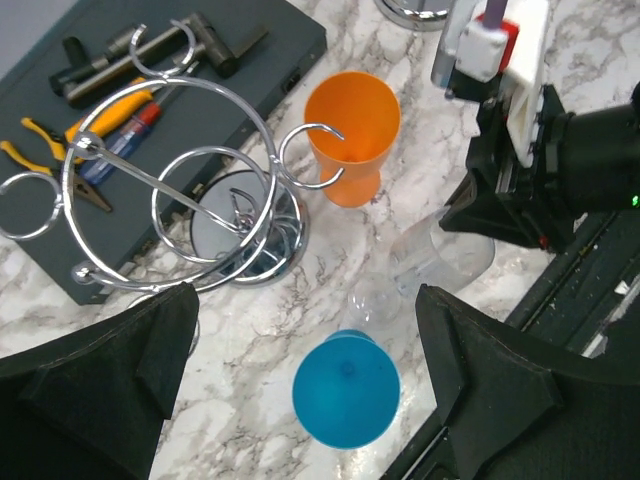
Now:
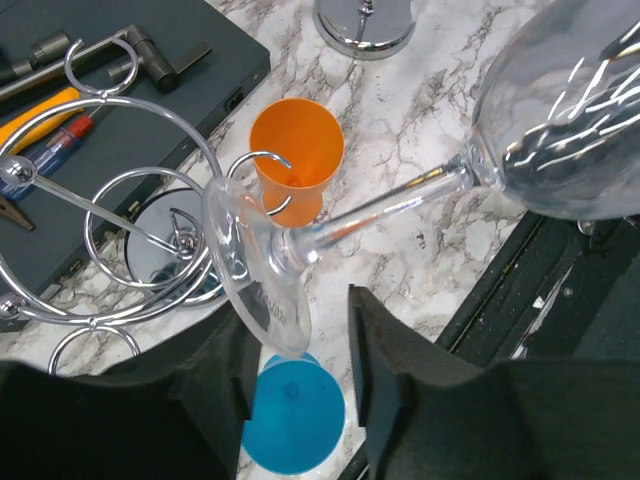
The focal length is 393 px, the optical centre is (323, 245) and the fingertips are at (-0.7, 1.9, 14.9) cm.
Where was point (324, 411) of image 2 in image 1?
[380, 391]
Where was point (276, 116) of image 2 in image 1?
[330, 91]
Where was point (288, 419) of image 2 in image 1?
[343, 396]
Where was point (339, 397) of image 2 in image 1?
[395, 378]
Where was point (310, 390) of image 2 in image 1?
[366, 369]
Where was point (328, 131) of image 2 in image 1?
[384, 104]
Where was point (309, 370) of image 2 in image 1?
[366, 349]
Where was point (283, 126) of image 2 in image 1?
[338, 101]
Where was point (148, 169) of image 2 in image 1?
[210, 148]
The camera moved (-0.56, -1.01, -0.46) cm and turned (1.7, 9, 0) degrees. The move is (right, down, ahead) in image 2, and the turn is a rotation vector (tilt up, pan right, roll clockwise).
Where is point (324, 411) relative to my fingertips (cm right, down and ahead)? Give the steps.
Match in image 1: (380, 391)
Lens distortion: small
Corrected for the turn = (380, 391) rotated by (-1.7, -9, 0) degrees = (318, 403)
Disparity in y = 403 - 411 = -8 px, too small to triangulate
Depth by eye ≈ 34.0 cm
Right of the camera = (x - centre x) × depth / focal length = (324 - 323) × 34.0 / 393 = 0.1 cm
Down from the camera = (y - centre y) × depth / focal length = (411 - 245) × 34.0 / 393 = 14.4 cm
Offset = (right, down, depth) - fingertips = (0.1, 14.4, 34.0) - (-0.7, 1.9, 14.9) = (0.8, 12.5, 19.1) cm
Would the fingertips close on that exact spot? no
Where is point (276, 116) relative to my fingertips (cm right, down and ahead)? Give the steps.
Match in image 1: (330, 91)
Lens distortion: small
Corrected for the turn = (330, 91) rotated by (-1.7, -9, 0) degrees = (268, 103)
Disparity in y = 103 - 116 = -13 px
Pixels from centre = 103 - 245 = -142 px
Depth = (focal length × move down - pixels from centre × move ahead) / disparity = (393 × (-1.01) - (-142) × (-0.46)) / (-13) = (-396.93 - 65.32) / (-13) = -462.25 / (-13) = 35.6 cm
Right of the camera = (x - centre x) × depth / focal length = (276 - 323) × 35.6 / 393 = -4.3 cm
Down from the camera = (y - centre y) × depth / focal length = (116 - 245) × 35.6 / 393 = -11.7 cm
Offset = (right, down, depth) - fingertips = (-4.3, -11.7, 35.6) - (-0.7, 1.9, 14.9) = (-3.6, -13.6, 20.7) cm
Would the fingertips close on that exact spot? no
